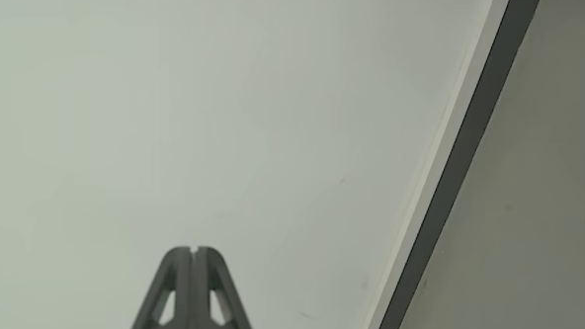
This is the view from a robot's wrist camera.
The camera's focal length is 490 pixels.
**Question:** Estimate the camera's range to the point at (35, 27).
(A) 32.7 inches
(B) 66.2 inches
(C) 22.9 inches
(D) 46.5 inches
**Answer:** C

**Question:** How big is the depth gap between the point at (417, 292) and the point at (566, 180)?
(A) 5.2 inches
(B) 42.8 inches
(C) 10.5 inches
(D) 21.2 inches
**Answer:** C

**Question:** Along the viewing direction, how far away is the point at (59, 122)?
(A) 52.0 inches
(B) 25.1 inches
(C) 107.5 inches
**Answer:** B

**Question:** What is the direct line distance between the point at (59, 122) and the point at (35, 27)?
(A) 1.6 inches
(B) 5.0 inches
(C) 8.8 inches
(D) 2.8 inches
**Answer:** B

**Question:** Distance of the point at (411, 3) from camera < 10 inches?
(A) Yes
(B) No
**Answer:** B

